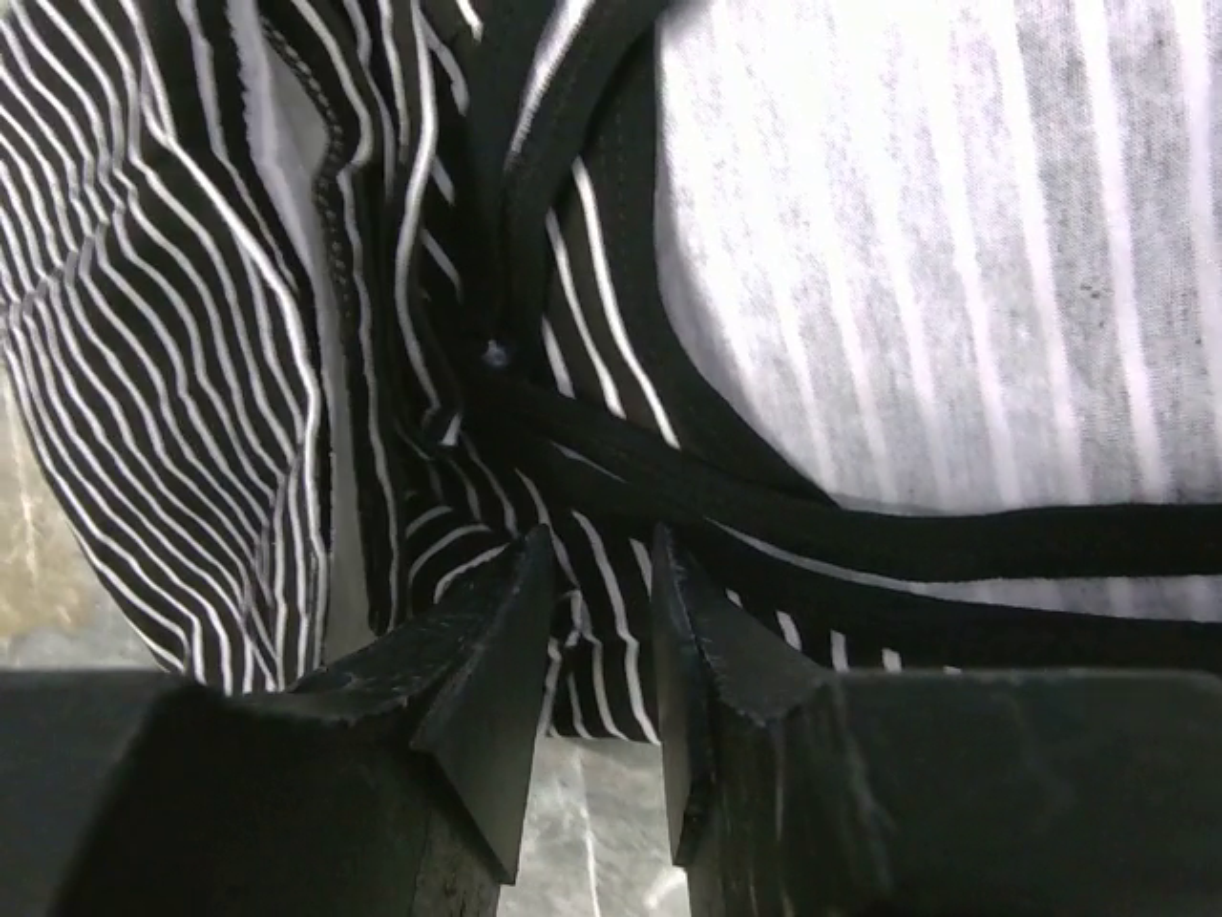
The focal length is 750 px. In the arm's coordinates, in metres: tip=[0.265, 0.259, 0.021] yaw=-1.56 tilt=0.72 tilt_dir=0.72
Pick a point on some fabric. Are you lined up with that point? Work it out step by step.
Fabric: at (340, 333)
Where the gripper would land, going straight down: (612, 537)
Gap right in the picture ~ -0.048 m
Gap up in the picture ~ 0.041 m
Picture right, in the arm's axes = (cos(yaw), sin(yaw)) = (cos(-1.56), sin(-1.56)) = (0.011, -1.000)
Picture up, in the arm's axes = (-sin(yaw), cos(yaw)) = (1.000, 0.011)
Move = gap right * picture right + gap up * picture up = -0.048 * (0.011, -1.000) + 0.041 * (1.000, 0.011) = (0.040, 0.048) m
New position = tip + move = (0.265, 0.259) + (0.040, 0.048) = (0.305, 0.307) m
Length of the move = sqrt(0.040**2 + 0.048**2) = 0.062 m
Lined up (within 0.02 m)? 0.062 >= 0.02, so no
